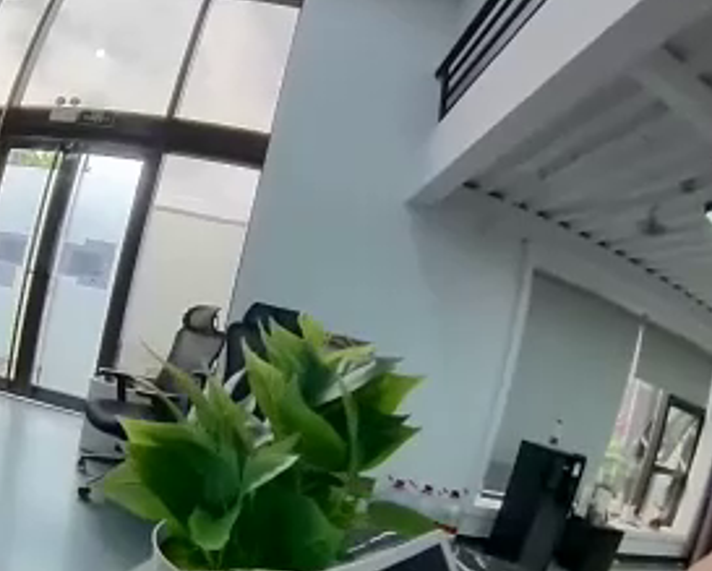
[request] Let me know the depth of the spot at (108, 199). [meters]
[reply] 3.077 m.
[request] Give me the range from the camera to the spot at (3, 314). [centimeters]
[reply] 261.8 cm.
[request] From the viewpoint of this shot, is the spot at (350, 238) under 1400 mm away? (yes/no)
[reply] No.
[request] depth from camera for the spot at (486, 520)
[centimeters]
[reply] 311.9 cm.
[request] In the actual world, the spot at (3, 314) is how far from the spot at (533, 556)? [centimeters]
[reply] 500.2 cm.
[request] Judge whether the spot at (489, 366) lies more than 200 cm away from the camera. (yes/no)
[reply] Yes.
